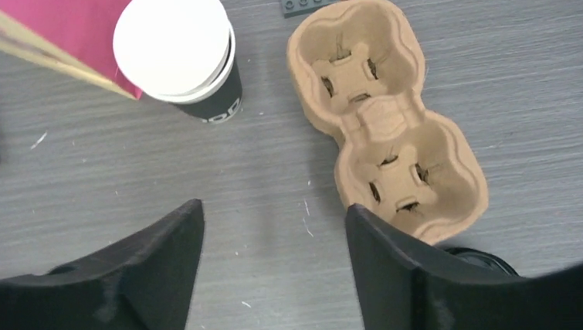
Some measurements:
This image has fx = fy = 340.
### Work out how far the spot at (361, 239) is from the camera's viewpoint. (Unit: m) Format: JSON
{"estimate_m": 0.122}

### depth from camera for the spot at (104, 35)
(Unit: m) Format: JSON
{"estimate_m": 0.291}

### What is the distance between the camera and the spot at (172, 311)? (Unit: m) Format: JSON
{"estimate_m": 0.105}

